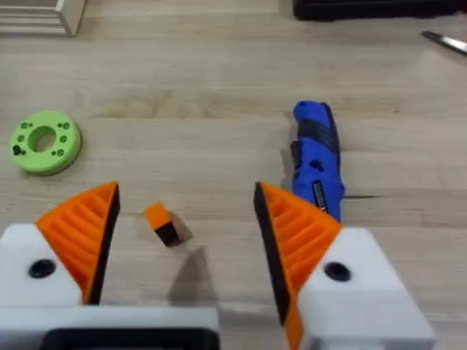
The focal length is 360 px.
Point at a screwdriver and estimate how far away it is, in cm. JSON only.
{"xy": [318, 175], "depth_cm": 38.5}
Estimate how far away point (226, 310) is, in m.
0.38
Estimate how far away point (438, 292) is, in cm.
36.8
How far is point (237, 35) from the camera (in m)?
0.52
